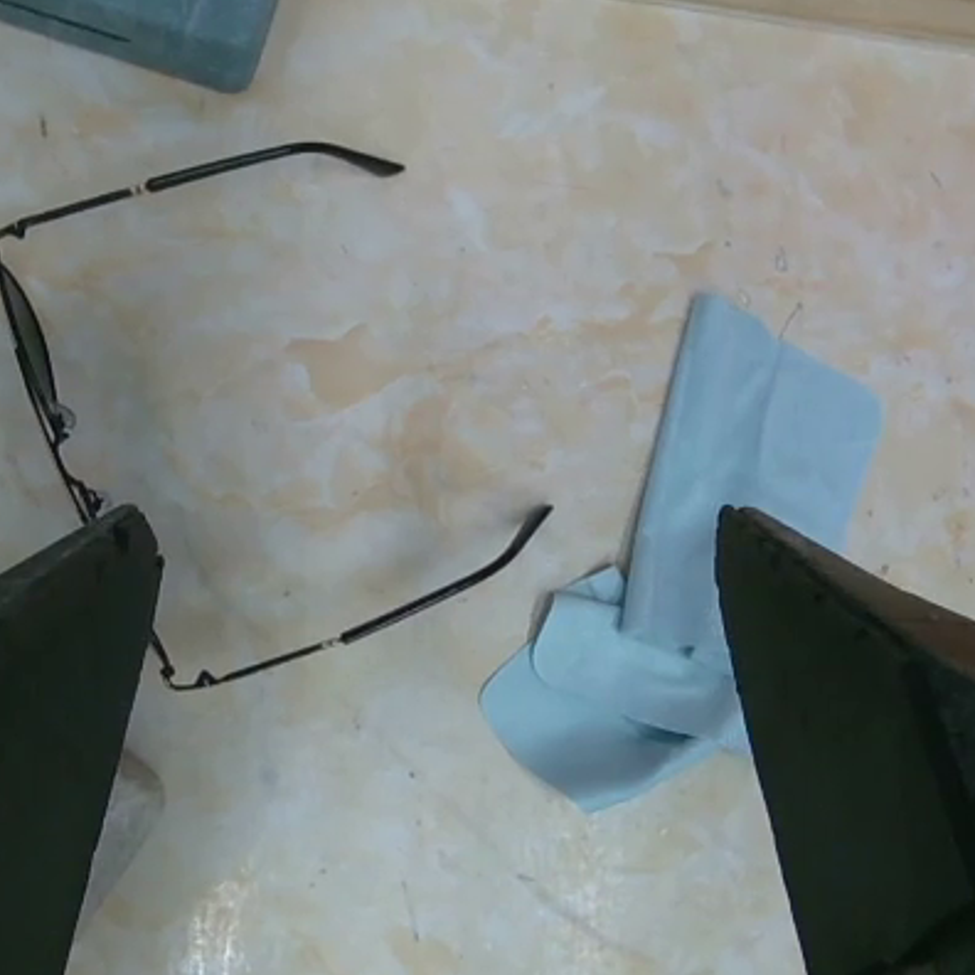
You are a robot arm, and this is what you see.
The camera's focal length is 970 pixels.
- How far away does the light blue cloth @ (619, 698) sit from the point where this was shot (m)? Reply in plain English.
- Roughly 0.344 m.
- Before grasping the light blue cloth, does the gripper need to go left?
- No.
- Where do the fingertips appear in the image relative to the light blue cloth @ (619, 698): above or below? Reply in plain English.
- The fingertips appear above the light blue cloth @ (619, 698) in the image.
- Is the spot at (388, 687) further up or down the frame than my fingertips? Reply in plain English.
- In the frame, the spot at (388, 687) appears further down.
